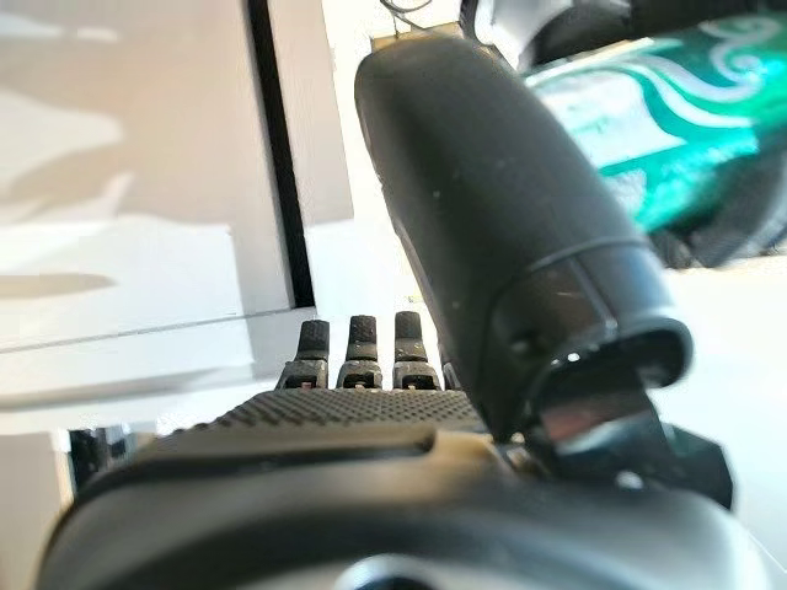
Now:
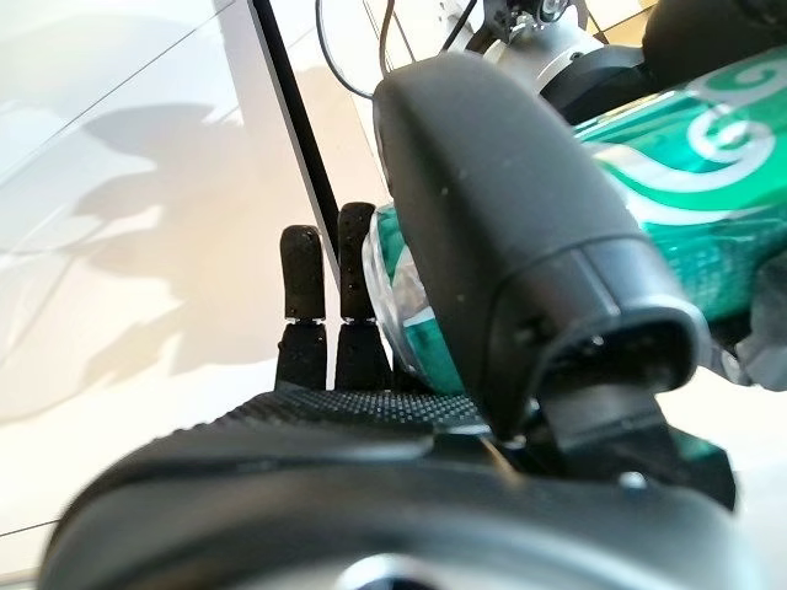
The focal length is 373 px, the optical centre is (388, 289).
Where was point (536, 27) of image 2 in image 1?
out of view
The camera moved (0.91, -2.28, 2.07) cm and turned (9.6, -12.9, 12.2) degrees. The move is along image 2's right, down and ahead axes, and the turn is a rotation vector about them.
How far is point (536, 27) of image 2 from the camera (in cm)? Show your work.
Match in image 1: out of view, so can't triangulate
Depth ≈ 20.6 cm
